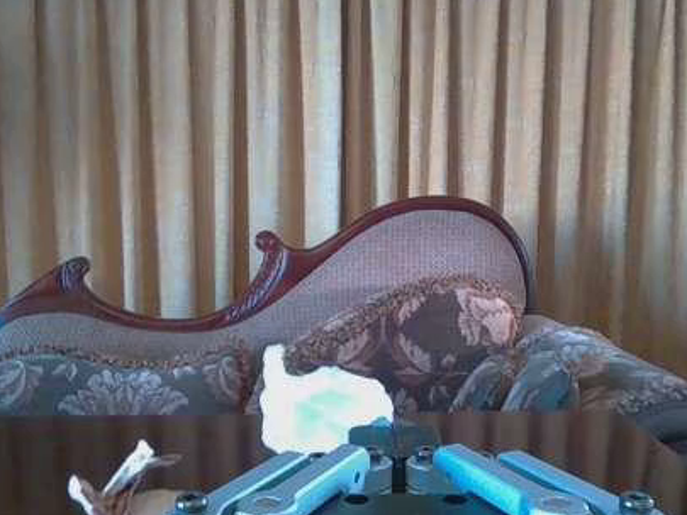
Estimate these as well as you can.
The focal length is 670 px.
Roughly how far is the surface at (282, 11) from the surface at (413, 173) in the actual scene?
Options: 1.6 feet | 2.5 feet
=> 2.5 feet
Along the viewing direction, how far away is the surface at (75, 287)?
Options: 3.4 feet | 6.5 feet | 12.6 feet | 1.7 feet
=> 6.5 feet
Looking at this photo, is the surface at (401, 236) farther from the camera than the surface at (413, 173)?
Options: No | Yes
=> No
How far into the scene is the surface at (599, 327), counting from the camera?
Options: 3.1 feet | 8.6 feet | 4.4 feet | 6.2 feet
=> 8.6 feet
In this picture, how far from the camera is the surface at (338, 56)?
Options: 8.0 feet | 3.8 feet
=> 8.0 feet
What is the direct line distance between the surface at (628, 312) and the surface at (599, 327)?
Options: 0.4 feet | 0.8 feet | 1.5 feet | 2.7 feet
=> 0.4 feet
